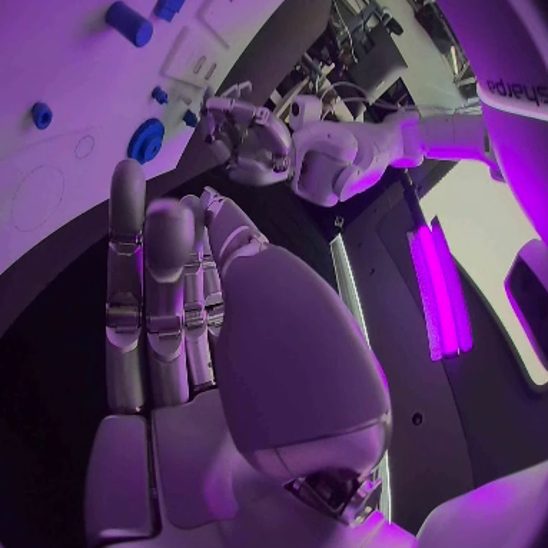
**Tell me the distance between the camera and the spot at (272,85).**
Roughly 0.5 m

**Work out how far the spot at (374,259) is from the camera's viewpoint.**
Roughly 2.2 m

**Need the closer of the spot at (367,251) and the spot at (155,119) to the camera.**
The spot at (155,119)

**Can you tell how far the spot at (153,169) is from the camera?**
Roughly 0.3 m

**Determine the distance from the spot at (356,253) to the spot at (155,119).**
Roughly 2.7 m

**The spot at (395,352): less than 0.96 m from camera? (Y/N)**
N

